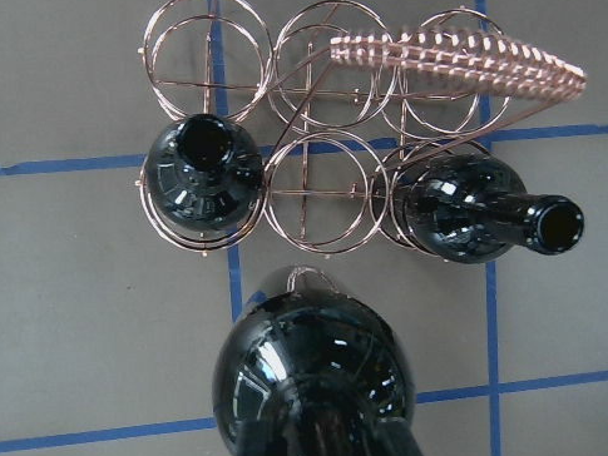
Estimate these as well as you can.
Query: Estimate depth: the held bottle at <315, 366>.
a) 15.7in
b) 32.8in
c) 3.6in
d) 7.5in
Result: d
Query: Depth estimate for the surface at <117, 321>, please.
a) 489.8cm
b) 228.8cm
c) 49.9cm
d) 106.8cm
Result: c
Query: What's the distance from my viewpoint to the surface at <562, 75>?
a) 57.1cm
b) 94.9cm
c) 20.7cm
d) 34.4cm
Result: c
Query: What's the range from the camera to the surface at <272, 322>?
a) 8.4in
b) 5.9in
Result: a
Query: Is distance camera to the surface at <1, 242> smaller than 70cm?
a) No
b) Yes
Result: b
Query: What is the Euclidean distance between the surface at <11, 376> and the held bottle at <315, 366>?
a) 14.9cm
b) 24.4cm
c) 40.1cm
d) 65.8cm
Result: c
